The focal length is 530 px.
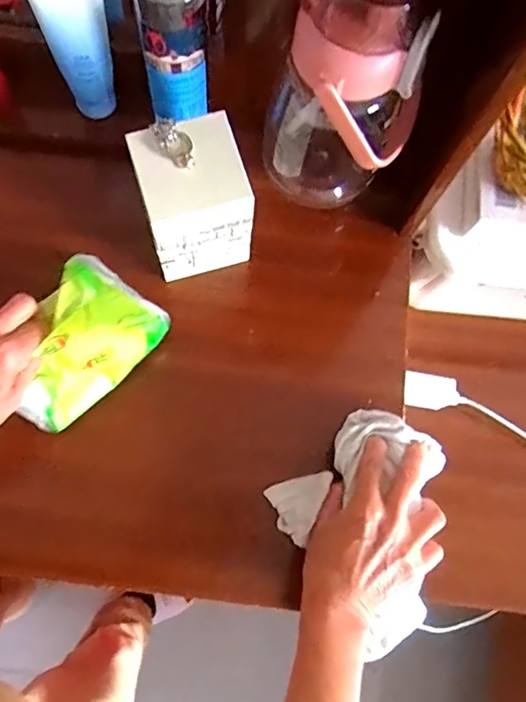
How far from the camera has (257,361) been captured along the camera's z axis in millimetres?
490

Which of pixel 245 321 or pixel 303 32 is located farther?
pixel 245 321

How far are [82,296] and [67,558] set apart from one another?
218mm

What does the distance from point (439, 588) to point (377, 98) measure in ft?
1.648

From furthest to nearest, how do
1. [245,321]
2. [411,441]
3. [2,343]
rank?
1. [245,321]
2. [411,441]
3. [2,343]

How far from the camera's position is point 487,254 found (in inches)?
21.08

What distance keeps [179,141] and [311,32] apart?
0.384 feet

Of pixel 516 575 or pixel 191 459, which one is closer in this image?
pixel 191 459

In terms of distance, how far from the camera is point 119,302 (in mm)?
407

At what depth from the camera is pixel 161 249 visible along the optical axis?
43.8cm

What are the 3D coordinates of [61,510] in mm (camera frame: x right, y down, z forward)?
(-173, 137, 441)

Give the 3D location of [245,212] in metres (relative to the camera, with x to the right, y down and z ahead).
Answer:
(-0.014, -0.108, 0.423)

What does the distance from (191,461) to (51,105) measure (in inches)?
15.05

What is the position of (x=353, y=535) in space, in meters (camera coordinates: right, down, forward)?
(0.065, 0.135, 0.385)

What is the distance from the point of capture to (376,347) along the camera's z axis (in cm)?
49.2

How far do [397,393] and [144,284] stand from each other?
9.94 inches

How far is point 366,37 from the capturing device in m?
0.367

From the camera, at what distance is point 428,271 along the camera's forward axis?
0.605 metres

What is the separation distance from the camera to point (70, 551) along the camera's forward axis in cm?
43.2

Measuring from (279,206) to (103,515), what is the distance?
331 mm

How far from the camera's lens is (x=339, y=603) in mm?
364

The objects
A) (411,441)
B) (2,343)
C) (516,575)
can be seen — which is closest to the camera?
(2,343)
